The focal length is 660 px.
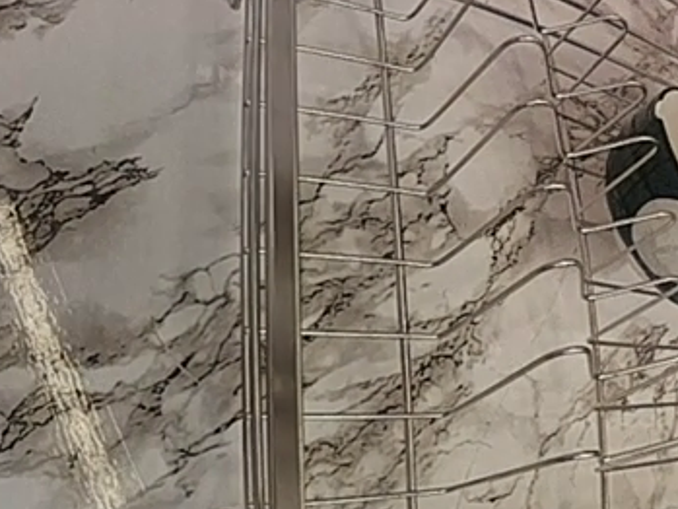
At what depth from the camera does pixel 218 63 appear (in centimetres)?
27.7

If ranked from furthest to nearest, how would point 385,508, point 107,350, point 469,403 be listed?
point 469,403
point 385,508
point 107,350

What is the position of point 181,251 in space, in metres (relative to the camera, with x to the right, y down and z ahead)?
(-0.060, -0.001, 0.247)

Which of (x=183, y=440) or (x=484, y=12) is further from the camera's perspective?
(x=484, y=12)

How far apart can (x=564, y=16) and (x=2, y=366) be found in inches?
15.37

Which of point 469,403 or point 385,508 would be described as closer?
point 385,508

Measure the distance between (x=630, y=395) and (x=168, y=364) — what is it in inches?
9.92

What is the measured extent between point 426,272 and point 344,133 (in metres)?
0.073

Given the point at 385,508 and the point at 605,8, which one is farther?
the point at 605,8

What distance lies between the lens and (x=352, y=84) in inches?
12.05

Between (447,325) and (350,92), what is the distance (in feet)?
0.385

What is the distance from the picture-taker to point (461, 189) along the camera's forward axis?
1.045 feet

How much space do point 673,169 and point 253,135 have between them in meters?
0.194

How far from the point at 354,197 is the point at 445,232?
0.049 meters

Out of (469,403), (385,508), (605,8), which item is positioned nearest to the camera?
(385,508)

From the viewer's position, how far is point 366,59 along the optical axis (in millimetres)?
314

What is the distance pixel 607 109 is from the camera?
0.396 metres

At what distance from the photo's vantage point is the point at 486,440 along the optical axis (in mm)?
285

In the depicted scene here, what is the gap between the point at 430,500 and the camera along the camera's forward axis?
0.264 meters

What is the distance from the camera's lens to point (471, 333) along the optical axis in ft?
0.975

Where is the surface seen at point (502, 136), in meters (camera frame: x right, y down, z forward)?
(0.088, -0.063, 0.343)

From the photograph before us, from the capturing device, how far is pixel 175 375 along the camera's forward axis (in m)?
0.232

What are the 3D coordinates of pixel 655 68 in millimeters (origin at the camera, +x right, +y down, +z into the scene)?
(239, -142, 445)
